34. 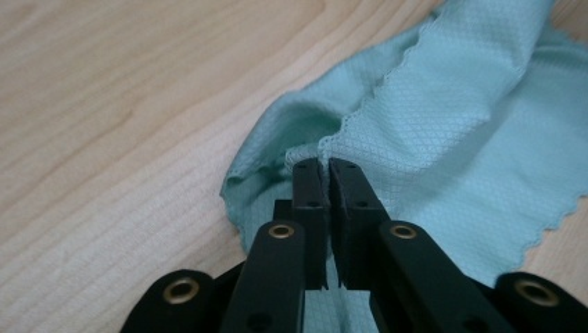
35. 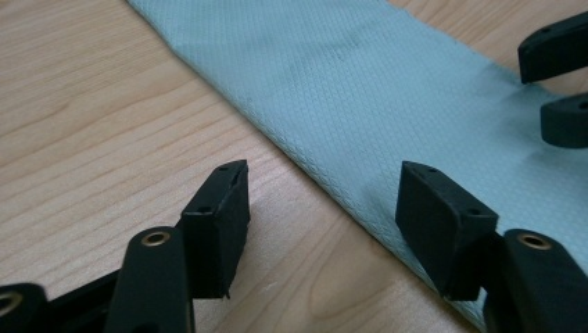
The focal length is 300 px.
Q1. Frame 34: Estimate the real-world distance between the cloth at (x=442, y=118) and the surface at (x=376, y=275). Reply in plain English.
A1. Best guess: 0.067m.

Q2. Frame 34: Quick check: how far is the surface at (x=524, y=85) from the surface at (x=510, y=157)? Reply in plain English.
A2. About 0.053m apart.

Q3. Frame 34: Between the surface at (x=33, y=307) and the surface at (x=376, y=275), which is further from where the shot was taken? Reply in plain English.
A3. It would be the surface at (x=33, y=307).

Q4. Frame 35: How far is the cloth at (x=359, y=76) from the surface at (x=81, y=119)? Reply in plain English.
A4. About 0.127m, straight-line.

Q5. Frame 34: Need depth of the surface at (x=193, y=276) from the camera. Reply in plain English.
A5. The depth is 0.062m.

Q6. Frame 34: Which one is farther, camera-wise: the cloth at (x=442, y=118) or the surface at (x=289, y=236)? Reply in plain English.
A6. That's the cloth at (x=442, y=118).

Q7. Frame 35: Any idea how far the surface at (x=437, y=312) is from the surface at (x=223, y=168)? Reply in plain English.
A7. ~0.081m

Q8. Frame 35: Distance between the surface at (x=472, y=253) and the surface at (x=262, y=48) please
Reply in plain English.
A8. Estimated: 0.131m.

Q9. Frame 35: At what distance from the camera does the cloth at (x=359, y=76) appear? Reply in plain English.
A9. About 0.147m from the camera.

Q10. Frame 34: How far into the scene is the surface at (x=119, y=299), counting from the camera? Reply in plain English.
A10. Roughly 0.111m.

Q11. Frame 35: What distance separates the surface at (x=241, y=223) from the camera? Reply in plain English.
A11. Approximately 0.085m.

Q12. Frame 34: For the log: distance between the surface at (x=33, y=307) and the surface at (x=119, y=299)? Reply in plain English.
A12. Roughly 0.029m in a straight line.

